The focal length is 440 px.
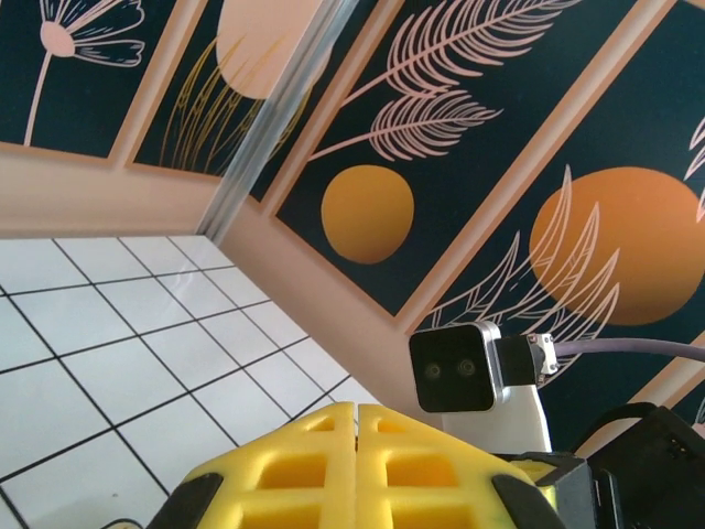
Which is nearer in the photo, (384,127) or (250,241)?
(384,127)

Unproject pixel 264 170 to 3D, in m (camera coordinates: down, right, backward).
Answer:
(-0.191, -0.169, -0.860)

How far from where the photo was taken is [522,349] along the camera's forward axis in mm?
198

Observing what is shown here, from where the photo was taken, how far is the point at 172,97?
2.112ft

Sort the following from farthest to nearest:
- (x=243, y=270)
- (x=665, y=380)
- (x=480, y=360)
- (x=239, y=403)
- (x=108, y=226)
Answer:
(x=243, y=270), (x=108, y=226), (x=665, y=380), (x=239, y=403), (x=480, y=360)

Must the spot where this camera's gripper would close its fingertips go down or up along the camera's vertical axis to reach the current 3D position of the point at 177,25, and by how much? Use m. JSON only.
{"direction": "up", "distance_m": 0.357}

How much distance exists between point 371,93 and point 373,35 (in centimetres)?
9.6

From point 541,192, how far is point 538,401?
0.54 meters

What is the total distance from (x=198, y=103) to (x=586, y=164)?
601 millimetres

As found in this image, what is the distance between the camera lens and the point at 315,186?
0.82 metres

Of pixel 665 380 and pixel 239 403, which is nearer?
pixel 239 403

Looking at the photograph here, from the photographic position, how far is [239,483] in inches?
2.45

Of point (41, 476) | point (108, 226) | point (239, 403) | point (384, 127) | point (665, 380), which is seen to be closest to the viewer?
point (41, 476)

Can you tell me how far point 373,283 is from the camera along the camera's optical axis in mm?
787

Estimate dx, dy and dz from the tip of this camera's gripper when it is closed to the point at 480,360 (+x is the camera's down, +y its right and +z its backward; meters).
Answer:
(0.009, 0.058, -0.105)

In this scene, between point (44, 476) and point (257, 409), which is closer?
point (44, 476)

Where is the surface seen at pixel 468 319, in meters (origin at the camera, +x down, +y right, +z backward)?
(0.086, 0.197, -0.724)

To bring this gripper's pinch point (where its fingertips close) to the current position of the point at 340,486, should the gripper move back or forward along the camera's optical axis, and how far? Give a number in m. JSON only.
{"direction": "back", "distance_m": 0.032}

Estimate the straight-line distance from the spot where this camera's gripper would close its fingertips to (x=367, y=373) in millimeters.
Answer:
702

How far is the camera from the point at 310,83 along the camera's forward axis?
803 mm

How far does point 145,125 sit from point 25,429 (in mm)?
441

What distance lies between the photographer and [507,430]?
7.71 inches

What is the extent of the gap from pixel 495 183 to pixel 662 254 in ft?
0.83

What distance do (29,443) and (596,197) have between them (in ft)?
2.40

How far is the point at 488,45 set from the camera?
67.5cm

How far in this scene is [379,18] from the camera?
2.435 ft

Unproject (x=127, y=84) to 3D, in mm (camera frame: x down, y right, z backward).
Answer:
(-243, -297, -575)
